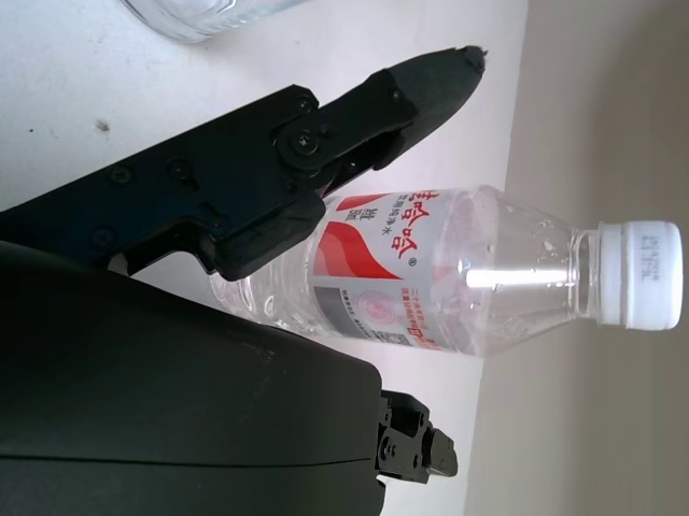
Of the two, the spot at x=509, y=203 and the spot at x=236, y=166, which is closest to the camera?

the spot at x=236, y=166

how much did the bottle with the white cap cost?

can't tell from the photo

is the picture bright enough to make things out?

yes, it's reasonably well lit

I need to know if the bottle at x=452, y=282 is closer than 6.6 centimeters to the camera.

no

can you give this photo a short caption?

black gripper beside a clear plastic bottle

